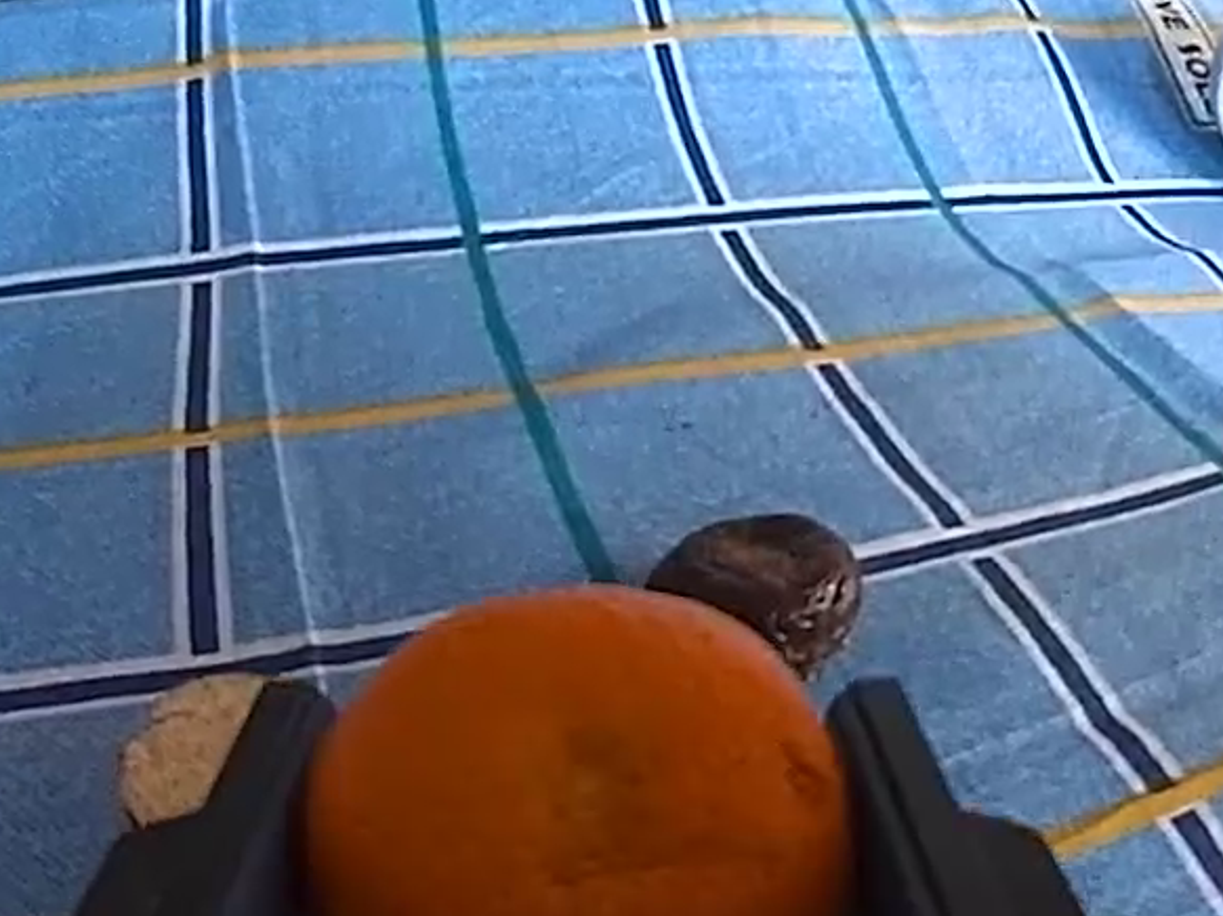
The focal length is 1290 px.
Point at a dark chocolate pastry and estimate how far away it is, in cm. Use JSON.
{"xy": [784, 576], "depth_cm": 21.8}
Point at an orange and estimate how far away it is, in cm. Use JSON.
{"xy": [574, 822], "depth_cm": 9.1}
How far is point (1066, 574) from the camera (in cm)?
25.4
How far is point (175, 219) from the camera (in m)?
0.36
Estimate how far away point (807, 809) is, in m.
0.10
